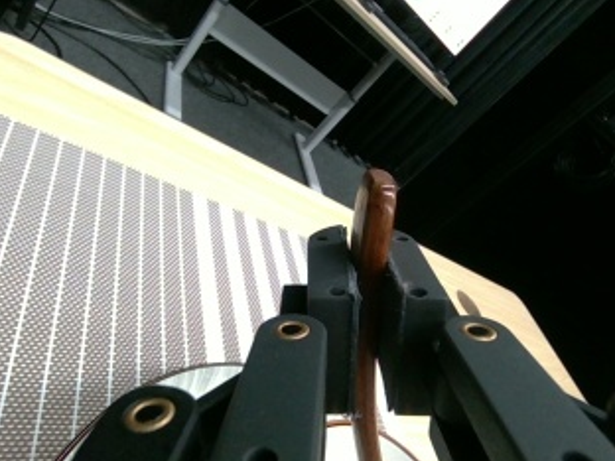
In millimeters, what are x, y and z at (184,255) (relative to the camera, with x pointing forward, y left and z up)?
(273, 78, -16)

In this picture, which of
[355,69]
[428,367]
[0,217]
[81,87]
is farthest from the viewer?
[355,69]

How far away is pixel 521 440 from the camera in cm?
4.8

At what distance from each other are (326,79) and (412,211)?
784mm

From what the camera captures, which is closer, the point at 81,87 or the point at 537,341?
the point at 81,87

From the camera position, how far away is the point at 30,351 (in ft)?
0.589

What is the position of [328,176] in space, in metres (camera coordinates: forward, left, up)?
(2.302, -0.114, 0.291)

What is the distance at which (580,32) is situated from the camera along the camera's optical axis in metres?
1.443

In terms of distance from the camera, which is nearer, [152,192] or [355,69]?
[152,192]

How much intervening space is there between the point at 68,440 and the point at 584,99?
1765mm

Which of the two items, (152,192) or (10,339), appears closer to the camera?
(10,339)

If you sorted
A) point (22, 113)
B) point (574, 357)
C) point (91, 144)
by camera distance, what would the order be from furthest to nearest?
1. point (574, 357)
2. point (91, 144)
3. point (22, 113)

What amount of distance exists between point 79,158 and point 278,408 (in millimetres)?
261

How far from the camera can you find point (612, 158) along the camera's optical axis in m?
1.460

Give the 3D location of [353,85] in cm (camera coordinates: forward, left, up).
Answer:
(224.8, -24.6, 76.2)

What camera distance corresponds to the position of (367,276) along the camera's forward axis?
9.1 cm

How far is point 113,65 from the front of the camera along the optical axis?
5.330ft

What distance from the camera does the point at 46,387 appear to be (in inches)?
6.89

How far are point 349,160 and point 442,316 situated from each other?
2692mm

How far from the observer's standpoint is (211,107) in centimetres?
193.2

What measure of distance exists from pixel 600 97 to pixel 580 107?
6.4cm

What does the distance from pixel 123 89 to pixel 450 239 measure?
1.415 m

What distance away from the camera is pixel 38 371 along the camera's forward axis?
0.177m
